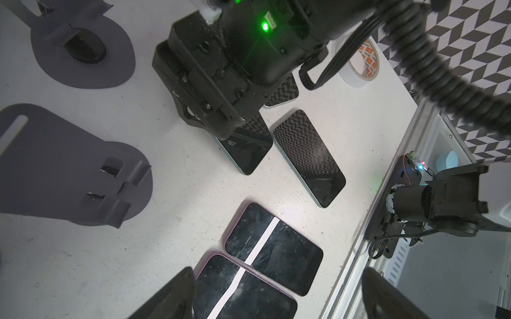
**Question:** Pick the nearer of the phone seen at x=300, y=144 and the tape roll.
**Answer:** the phone

**Question:** The phone seen at x=300, y=144 — how long is it? Give it in cm. Round it.
**Answer:** 14 centimetres

